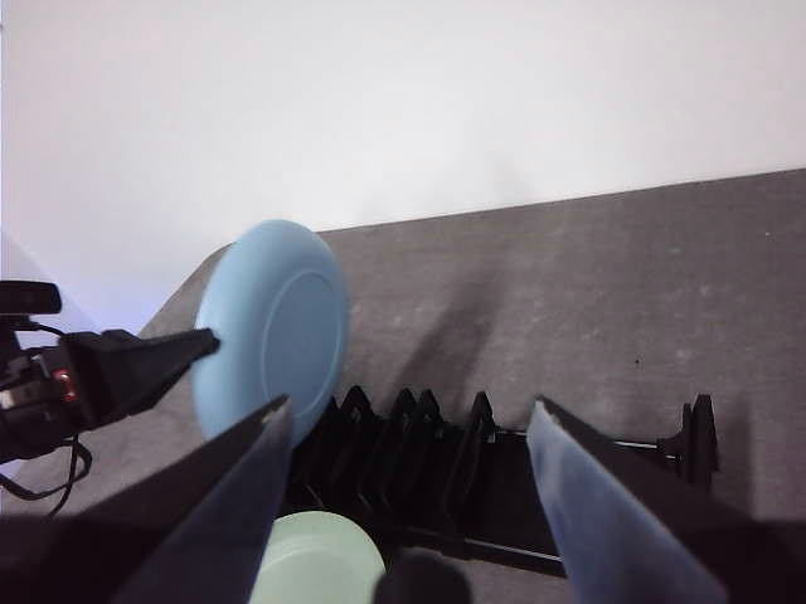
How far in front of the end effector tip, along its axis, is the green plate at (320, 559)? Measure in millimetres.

277

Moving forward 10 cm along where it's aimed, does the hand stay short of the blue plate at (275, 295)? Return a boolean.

True

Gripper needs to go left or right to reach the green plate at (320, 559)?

left

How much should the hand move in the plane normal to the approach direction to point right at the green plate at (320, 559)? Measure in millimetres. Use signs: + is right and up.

(-82, -330)

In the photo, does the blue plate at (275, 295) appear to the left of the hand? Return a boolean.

True

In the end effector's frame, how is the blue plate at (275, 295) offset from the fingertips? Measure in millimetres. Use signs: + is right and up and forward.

(-102, -77, 281)

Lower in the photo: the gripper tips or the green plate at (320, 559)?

The green plate at (320, 559)

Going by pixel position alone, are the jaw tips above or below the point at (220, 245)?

Below

